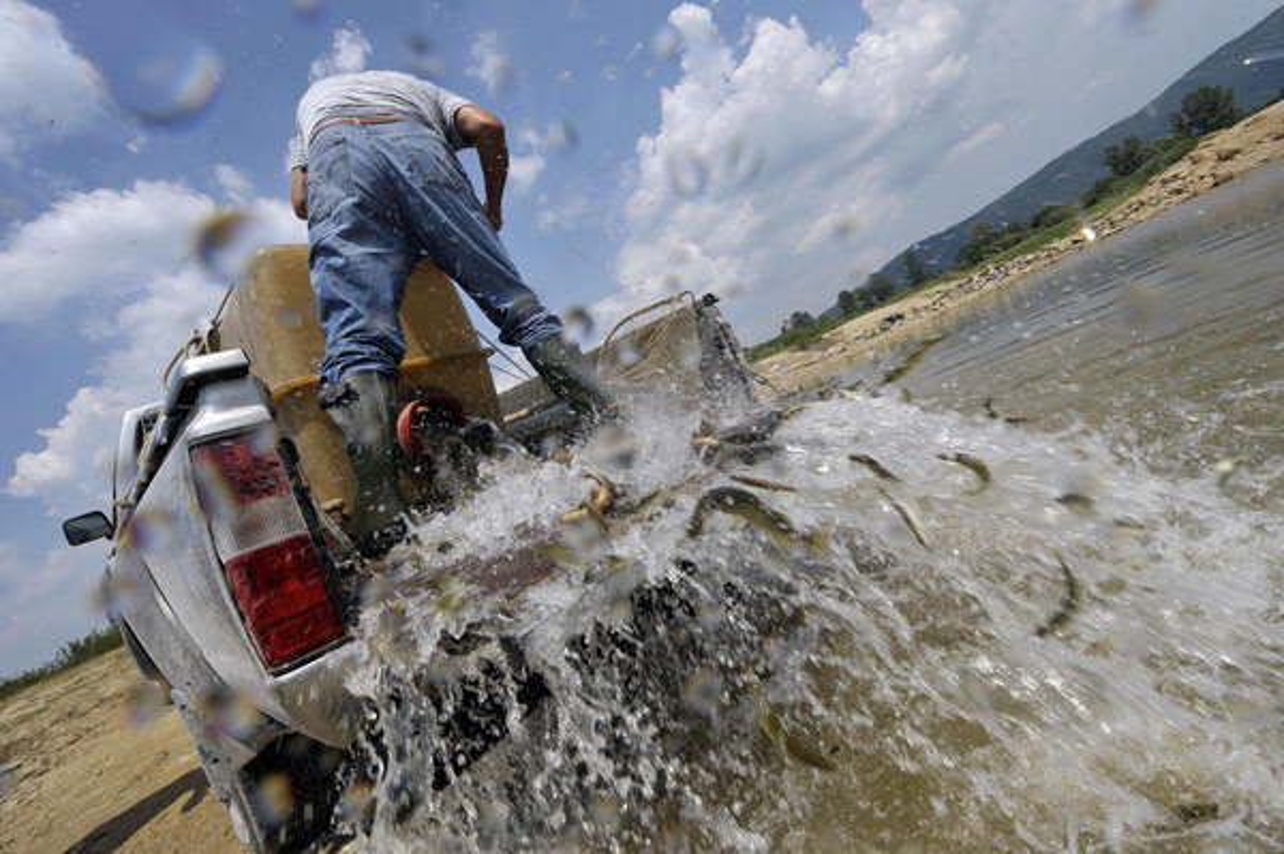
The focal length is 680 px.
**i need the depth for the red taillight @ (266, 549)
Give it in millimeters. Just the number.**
1068

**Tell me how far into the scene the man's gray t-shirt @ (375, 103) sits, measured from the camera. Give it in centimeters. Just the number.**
183

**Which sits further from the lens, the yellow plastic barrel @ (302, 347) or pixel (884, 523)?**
yellow plastic barrel @ (302, 347)

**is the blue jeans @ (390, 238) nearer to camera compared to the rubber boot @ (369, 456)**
No.

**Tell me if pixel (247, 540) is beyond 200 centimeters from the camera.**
No.

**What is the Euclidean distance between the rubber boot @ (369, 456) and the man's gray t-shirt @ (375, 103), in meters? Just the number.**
1.01

